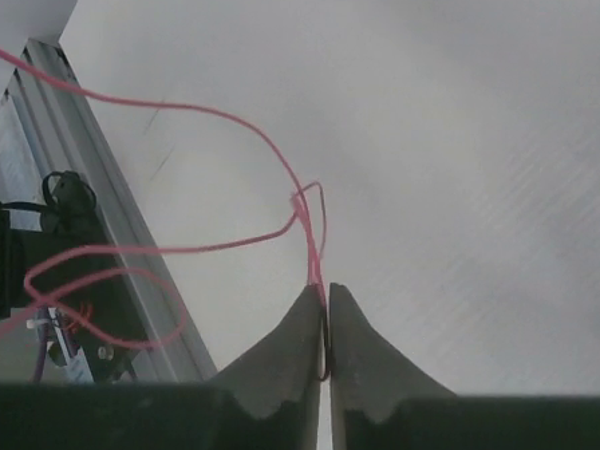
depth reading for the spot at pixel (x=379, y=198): 11.0 inches
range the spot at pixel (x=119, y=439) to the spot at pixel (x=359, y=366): 2.3 inches
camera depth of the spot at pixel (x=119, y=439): 1.2 inches
